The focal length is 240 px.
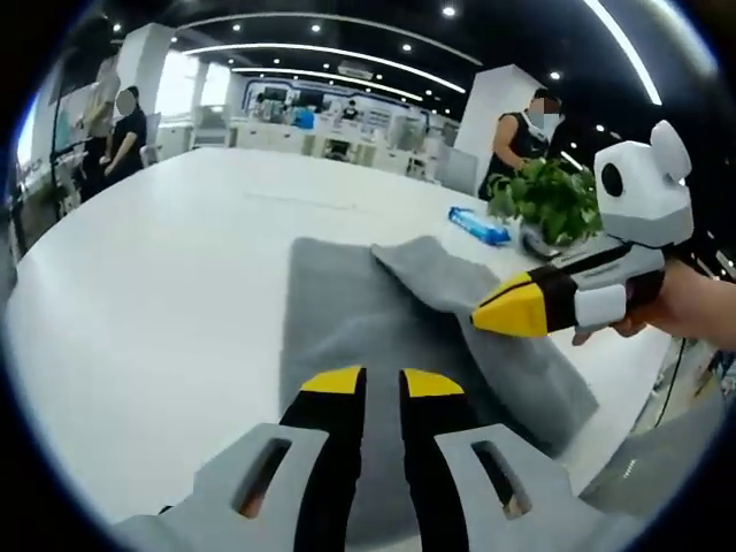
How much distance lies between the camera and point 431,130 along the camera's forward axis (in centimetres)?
471.6

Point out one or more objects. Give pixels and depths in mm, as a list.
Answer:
- grey towel (380, 334): 233 mm
- potted plant (552, 201): 512 mm

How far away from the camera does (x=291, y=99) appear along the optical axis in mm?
4226

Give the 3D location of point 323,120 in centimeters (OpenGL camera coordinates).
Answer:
(-70.5, 193.7, -271.9)

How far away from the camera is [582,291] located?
0.098 metres

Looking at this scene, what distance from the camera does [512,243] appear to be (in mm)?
688

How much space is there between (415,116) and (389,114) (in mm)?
604

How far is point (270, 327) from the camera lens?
8.04 inches

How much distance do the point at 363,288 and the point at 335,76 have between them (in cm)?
581.2

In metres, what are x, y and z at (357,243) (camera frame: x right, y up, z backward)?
(-0.033, 0.041, -0.393)

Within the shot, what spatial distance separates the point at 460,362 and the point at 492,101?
3.757m

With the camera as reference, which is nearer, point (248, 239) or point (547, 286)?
point (547, 286)

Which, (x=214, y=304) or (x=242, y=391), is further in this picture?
(x=214, y=304)

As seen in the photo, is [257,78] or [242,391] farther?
[257,78]

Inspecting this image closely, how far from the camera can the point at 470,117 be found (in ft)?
10.205

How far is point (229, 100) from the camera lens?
3.794m

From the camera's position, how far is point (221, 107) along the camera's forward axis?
180.4 centimetres

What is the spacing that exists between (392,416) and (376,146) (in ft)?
9.820
